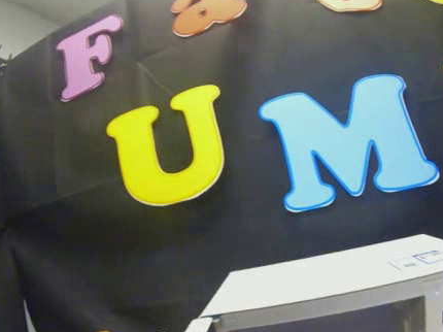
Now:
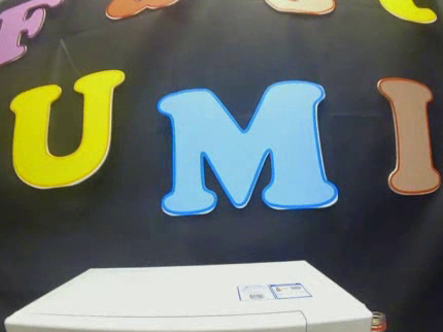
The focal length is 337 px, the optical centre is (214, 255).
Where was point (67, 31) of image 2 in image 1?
[140, 53]
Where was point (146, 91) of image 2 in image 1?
[242, 101]
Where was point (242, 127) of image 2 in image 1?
[343, 123]
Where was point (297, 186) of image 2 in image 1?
[402, 169]
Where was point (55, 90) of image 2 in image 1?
[151, 111]
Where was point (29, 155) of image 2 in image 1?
[141, 175]
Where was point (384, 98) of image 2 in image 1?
out of view
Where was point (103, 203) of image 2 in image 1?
[222, 211]
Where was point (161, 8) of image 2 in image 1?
[229, 21]
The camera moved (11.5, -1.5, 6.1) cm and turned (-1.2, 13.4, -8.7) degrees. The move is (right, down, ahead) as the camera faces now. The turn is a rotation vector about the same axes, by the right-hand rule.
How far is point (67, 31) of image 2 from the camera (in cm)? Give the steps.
Match in image 1: (140, 53)
Lens distortion: too large to triangulate
Depth by eye ~ 65.4 cm
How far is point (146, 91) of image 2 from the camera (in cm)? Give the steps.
Match in image 1: (242, 101)
Lens distortion: too large to triangulate
Depth by eye ~ 65.5 cm
